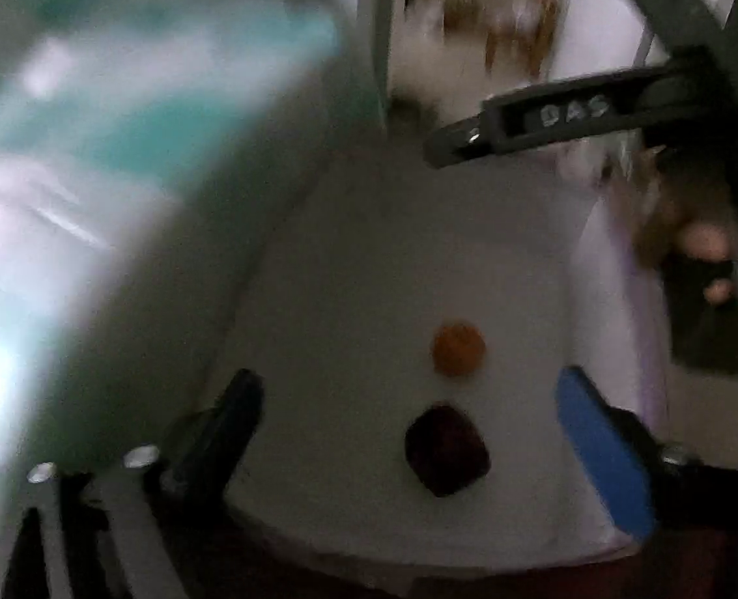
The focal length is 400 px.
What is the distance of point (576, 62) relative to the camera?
58.13 inches

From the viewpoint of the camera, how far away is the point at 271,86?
5.21 inches

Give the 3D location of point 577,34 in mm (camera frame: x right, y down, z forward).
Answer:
(988, -1280, 1432)

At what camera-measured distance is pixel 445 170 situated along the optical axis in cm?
36.2

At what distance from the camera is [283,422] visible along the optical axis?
11.48 inches

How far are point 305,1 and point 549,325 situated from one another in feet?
3.770

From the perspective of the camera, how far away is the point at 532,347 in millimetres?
339

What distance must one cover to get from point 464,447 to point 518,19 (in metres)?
2.157

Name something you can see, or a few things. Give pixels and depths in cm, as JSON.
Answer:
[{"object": "deep white box", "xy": [478, 254], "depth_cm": 40.2}]

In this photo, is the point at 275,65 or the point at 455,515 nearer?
the point at 275,65

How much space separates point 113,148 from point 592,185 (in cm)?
36.3

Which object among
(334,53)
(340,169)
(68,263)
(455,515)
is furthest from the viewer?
(340,169)

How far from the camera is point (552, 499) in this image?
0.841ft

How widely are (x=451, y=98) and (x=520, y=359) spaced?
1.500 m

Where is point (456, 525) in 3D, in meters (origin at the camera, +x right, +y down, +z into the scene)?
(0.058, 0.162, 0.248)

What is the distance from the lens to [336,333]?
342 mm

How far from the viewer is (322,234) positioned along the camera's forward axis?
365 millimetres

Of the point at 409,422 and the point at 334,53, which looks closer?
the point at 334,53
